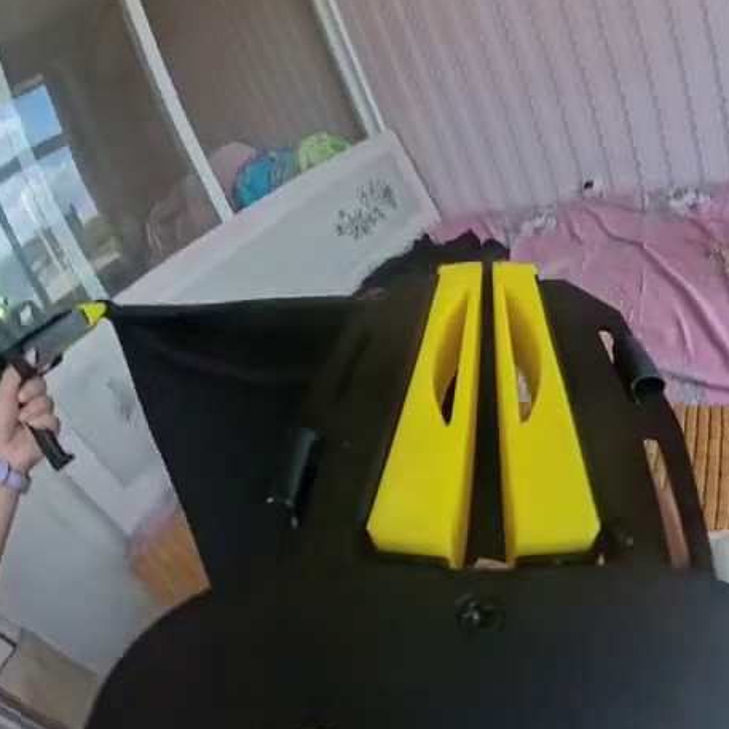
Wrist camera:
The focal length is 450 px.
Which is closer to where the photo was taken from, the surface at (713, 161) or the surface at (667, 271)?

the surface at (667, 271)

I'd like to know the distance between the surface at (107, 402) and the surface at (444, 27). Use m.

2.15 m

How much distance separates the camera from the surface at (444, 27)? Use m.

1.72 m

